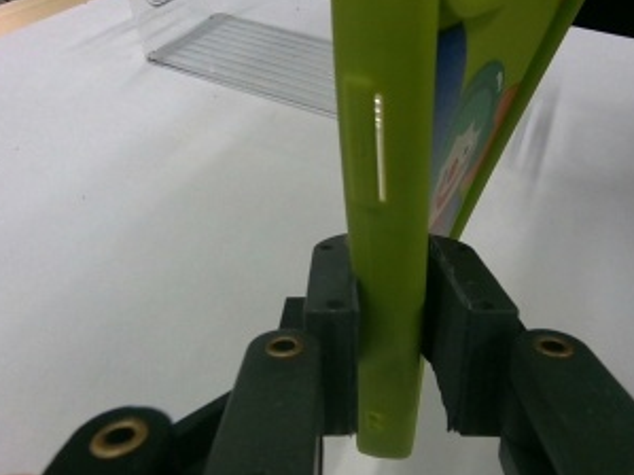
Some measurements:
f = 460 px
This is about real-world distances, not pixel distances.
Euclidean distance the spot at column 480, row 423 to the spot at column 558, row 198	21 centimetres
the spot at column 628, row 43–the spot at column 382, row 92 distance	47 centimetres
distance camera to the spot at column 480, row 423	8 centimetres
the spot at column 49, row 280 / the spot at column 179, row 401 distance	8 centimetres
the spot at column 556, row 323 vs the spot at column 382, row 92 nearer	the spot at column 382, row 92
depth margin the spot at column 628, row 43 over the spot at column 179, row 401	24 centimetres
